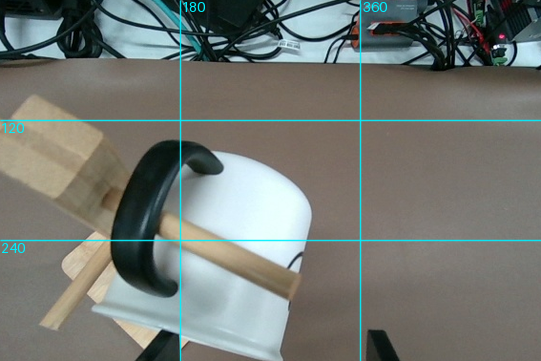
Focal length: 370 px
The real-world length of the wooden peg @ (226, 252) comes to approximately 54 millimetres.
